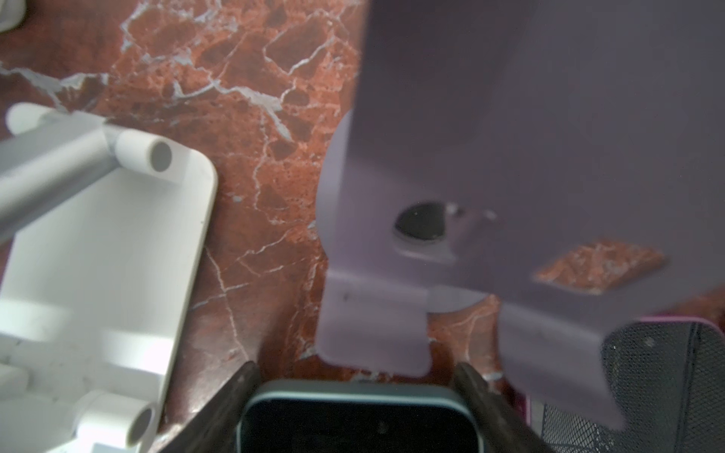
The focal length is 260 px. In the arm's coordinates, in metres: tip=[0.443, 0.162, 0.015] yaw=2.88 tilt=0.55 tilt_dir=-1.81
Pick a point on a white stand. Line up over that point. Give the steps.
White stand: pixel (104, 261)
Going straight down, the gripper lands at: (350, 369)
Offset right in the picture ≈ -0.089 m
Offset up in the picture ≈ 0.038 m
Picture right, in the arm's axes = (cos(yaw), sin(yaw)) = (cos(2.88), sin(2.88)) = (-0.966, 0.259)
Picture up, in the arm's axes = (-sin(yaw), cos(yaw)) = (-0.259, -0.966)
Move = offset right · picture right + offset up · picture up = -0.089 · (-0.966, 0.259) + 0.038 · (-0.259, -0.966) = (0.076, -0.060) m
Target = tip + move = (0.443, 0.162) + (0.076, -0.060) = (0.519, 0.102) m
Length of the move = √(0.076² + (-0.060)²) = 0.097 m
Lined up before moving (within 0.02 m)? 0.097 ≥ 0.02, so no
